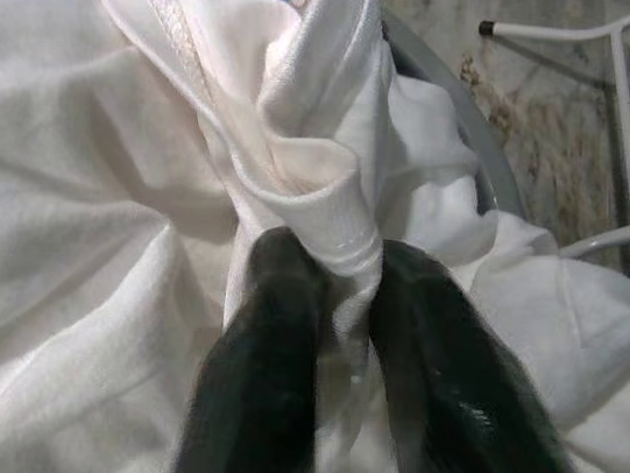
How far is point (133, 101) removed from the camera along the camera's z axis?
0.114 metres

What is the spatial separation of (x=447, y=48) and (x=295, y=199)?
0.918 metres

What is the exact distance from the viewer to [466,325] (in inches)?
2.60

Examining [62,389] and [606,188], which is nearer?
[62,389]

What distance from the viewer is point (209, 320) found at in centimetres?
11.2

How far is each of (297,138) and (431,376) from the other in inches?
1.96

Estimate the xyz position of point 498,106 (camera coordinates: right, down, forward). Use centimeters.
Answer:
(34.1, -24.1, 87.7)

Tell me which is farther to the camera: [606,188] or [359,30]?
[606,188]

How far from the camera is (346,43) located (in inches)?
3.69

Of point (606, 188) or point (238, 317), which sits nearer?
point (238, 317)

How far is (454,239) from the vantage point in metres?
0.132

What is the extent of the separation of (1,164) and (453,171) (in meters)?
0.118

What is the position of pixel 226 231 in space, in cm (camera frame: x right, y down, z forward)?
(-2.3, -0.1, 12.2)

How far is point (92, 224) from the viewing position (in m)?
0.101

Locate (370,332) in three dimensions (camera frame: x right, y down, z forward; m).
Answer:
(0.010, 0.017, 0.082)

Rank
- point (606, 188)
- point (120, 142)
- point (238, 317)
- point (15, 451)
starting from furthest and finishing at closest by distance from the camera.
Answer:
point (606, 188) → point (120, 142) → point (15, 451) → point (238, 317)

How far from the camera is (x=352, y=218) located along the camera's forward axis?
0.247 feet

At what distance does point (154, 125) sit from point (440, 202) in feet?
0.270

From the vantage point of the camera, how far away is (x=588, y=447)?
0.342ft

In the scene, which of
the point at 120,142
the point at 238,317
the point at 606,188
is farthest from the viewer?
the point at 606,188

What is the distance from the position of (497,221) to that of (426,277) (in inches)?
3.03

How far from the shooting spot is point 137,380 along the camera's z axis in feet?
0.308

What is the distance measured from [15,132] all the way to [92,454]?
0.219ft
